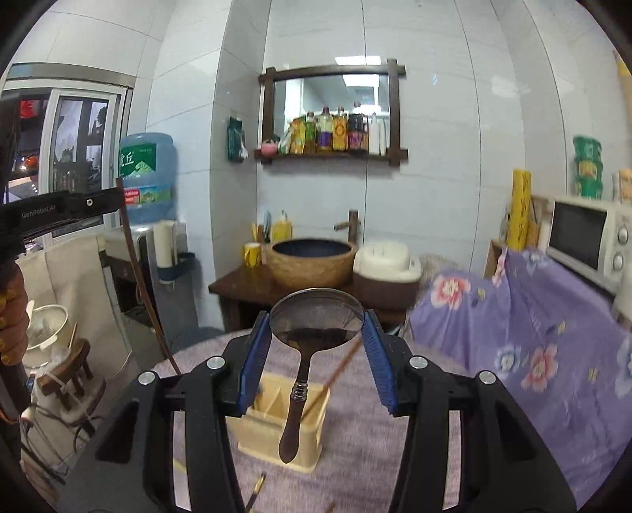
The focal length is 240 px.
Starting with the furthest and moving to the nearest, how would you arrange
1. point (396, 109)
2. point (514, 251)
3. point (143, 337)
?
point (396, 109)
point (143, 337)
point (514, 251)

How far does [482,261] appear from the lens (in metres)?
1.067

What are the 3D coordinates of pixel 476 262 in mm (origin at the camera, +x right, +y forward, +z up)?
(837, 1077, -40)

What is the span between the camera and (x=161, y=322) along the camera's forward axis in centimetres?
86.4

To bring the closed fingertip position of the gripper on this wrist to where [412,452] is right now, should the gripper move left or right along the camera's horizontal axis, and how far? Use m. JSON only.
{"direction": "right", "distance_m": 0.022}

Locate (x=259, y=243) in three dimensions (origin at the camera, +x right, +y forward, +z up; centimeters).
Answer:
(-29.5, 122.8, 5.6)

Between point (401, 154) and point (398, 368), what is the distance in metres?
1.119

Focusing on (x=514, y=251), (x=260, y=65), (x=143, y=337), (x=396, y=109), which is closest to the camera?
(x=514, y=251)

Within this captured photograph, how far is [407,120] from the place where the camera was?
994mm

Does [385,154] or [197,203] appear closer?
[197,203]

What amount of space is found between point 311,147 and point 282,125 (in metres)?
0.259

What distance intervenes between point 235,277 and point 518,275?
4.027ft

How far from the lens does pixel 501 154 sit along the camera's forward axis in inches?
35.28

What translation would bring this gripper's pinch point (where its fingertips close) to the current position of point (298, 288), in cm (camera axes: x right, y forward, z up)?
(-7.0, 77.3, -9.1)

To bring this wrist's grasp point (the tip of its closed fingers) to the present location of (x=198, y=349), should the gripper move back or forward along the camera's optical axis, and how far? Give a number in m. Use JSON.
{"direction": "forward", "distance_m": 0.413}

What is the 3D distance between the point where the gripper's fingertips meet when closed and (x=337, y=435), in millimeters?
345

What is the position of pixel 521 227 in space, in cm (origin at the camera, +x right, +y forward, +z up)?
(89.0, 77.6, 11.8)

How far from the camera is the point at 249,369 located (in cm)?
7.6

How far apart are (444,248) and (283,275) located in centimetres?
80.2

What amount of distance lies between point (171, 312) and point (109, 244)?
0.428 metres

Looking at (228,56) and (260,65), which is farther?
(260,65)

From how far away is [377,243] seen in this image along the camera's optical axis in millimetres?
923

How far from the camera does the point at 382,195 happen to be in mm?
1128

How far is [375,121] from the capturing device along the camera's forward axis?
97.5cm

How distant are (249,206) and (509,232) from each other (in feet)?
4.250

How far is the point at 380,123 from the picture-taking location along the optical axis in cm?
100.2
